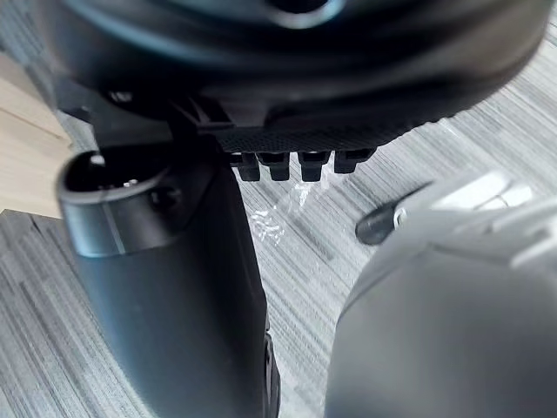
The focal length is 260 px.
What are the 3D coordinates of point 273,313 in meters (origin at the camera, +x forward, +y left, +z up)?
(0.556, 0.020, -0.217)

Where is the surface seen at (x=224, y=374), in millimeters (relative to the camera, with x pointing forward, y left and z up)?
(63, 14, -39)

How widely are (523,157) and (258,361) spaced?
63.7 cm

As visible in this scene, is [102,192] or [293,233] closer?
[102,192]

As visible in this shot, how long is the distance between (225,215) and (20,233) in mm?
933

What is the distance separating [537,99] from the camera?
0.499 metres

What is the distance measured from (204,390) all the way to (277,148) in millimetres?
64

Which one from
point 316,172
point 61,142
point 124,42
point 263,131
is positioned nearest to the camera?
point 124,42

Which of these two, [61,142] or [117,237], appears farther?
[61,142]

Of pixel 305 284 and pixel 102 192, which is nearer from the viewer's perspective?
pixel 102 192

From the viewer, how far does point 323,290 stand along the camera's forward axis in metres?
0.542

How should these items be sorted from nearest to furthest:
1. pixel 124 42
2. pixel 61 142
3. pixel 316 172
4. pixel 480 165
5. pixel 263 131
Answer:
pixel 124 42 → pixel 263 131 → pixel 316 172 → pixel 480 165 → pixel 61 142

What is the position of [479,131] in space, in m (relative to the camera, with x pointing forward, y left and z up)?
(0.511, -0.383, 0.157)

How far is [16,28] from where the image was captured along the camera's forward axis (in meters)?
0.811

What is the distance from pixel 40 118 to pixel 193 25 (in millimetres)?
892

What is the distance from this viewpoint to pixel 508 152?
0.496 m

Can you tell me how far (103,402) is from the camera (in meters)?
0.585

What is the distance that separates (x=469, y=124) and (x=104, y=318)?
2.112ft

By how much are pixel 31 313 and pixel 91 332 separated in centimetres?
19.1

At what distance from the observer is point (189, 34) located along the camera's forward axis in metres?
0.041

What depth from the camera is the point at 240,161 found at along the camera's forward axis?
0.347 feet

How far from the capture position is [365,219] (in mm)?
528

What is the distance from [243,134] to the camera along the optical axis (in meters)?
0.064
